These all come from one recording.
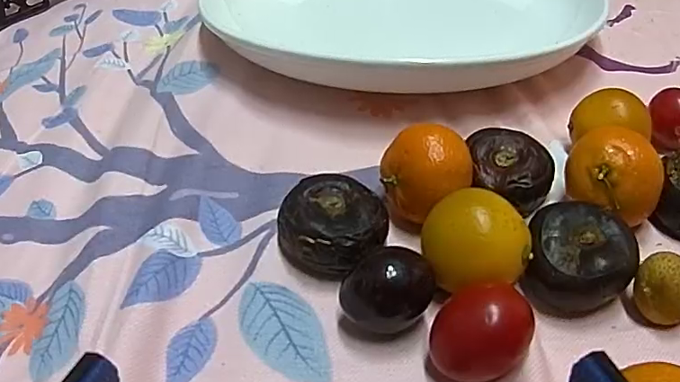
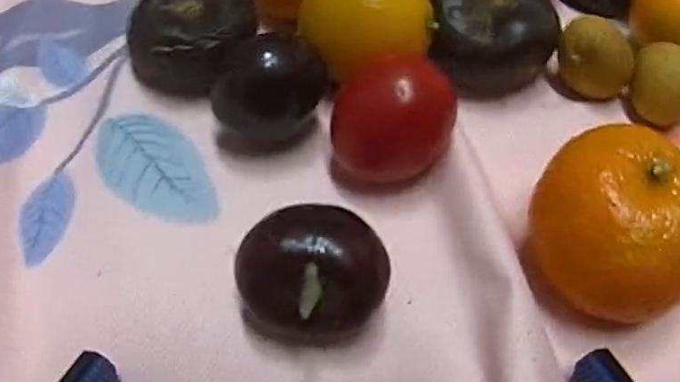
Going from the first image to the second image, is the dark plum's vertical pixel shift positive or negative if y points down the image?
Negative
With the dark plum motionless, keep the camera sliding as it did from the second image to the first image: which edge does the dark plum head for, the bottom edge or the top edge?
The bottom edge
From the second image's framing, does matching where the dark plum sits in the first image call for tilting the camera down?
No
